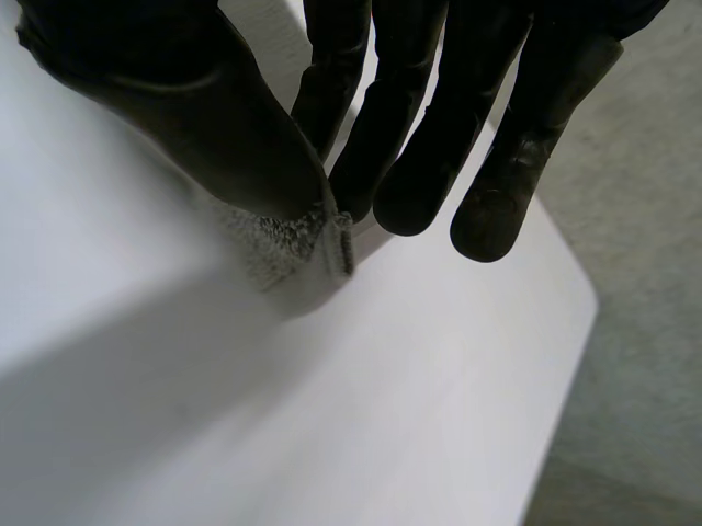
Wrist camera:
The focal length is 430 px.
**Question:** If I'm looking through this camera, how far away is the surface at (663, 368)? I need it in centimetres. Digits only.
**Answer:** 69.6

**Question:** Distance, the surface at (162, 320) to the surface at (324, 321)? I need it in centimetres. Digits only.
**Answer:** 11.2

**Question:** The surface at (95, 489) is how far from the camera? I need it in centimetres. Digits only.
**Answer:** 19.4

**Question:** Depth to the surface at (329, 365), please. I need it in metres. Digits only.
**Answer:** 0.302

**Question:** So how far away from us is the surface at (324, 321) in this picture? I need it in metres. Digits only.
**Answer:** 0.306

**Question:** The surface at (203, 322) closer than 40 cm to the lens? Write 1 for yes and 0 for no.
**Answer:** 1

